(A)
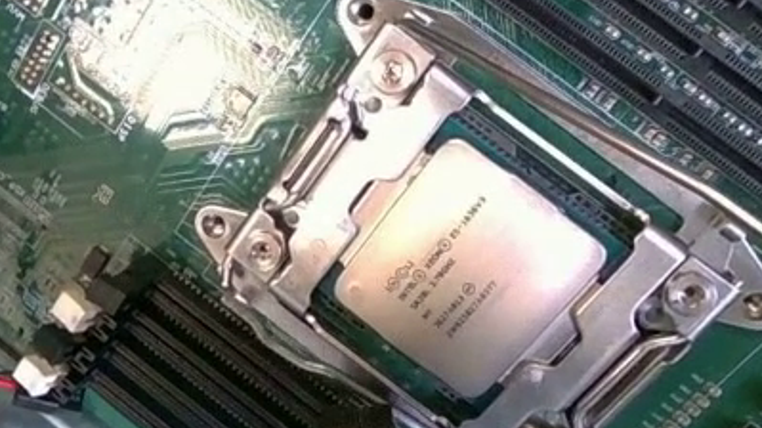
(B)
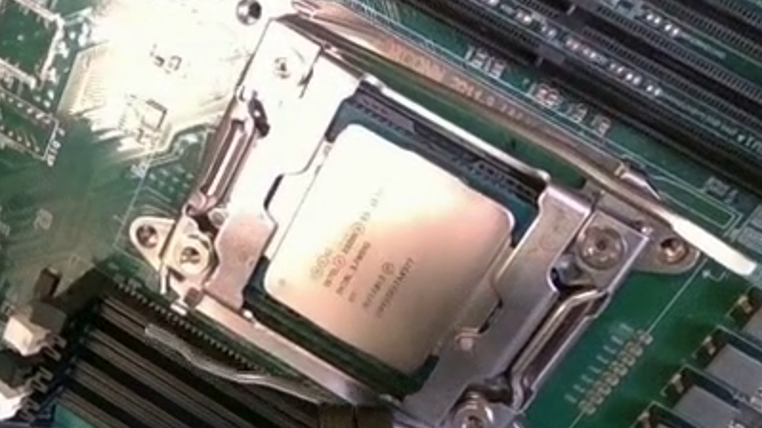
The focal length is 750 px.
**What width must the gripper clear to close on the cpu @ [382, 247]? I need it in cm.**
3.9 cm

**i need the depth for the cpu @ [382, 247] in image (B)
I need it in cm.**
14.8 cm

